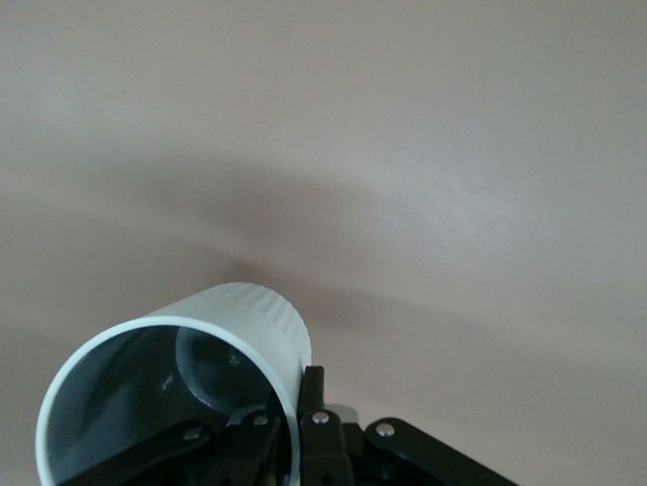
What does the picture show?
A black gripper holds a white, hollow cylindrical object with a dark interior by its rim, against a plain beige-grey surface.
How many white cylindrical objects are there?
There is one white cylindrical object.
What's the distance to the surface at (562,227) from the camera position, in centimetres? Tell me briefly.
About 28.1 cm.
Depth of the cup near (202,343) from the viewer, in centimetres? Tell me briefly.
Close to 20.5 cm.
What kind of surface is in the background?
A plain, smooth beige-grey surface
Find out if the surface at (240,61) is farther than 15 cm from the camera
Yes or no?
Yes
